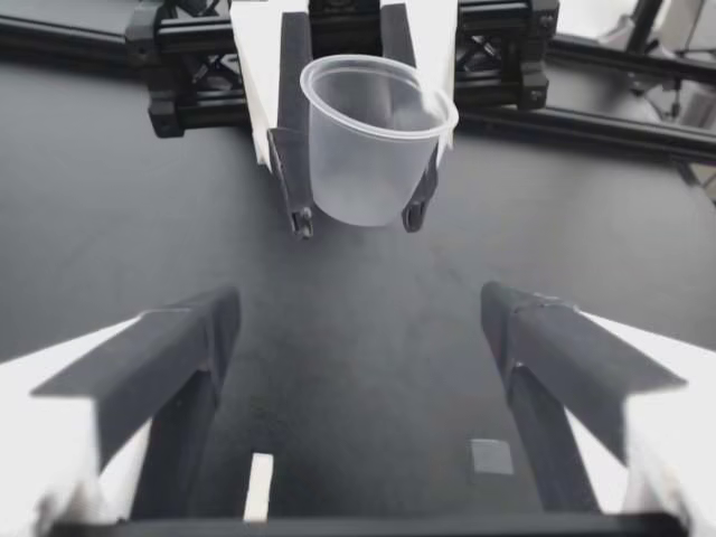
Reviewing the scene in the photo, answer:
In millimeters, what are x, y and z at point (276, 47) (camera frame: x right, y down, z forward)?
(-32, -67, 219)

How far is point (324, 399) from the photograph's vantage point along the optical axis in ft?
1.124

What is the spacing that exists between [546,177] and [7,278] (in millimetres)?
364

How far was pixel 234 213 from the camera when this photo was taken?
437mm

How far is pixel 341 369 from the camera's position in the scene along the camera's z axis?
0.358 m

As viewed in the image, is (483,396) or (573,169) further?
(573,169)

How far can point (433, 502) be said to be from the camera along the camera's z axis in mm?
312

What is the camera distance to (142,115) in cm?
49.9

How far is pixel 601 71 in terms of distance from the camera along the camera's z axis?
704 millimetres

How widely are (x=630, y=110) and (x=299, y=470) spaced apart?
0.487 metres

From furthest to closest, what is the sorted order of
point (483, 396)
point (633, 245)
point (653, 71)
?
point (653, 71), point (633, 245), point (483, 396)

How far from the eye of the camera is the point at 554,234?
1.567 feet

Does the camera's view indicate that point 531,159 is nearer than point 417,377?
No

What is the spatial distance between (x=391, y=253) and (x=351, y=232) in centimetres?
2.9

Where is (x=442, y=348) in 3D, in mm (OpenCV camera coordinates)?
(33, 45, 381)

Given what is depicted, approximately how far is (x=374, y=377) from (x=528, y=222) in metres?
0.184

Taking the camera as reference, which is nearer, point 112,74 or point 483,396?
point 483,396

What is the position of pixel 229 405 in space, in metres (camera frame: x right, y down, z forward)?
(-0.070, 0.066, 0.332)

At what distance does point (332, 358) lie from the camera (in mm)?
363

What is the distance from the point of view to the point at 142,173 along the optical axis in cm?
45.0

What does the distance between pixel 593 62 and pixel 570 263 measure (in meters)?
0.343

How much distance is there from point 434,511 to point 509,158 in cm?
31.0

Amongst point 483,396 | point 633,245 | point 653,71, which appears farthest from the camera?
point 653,71
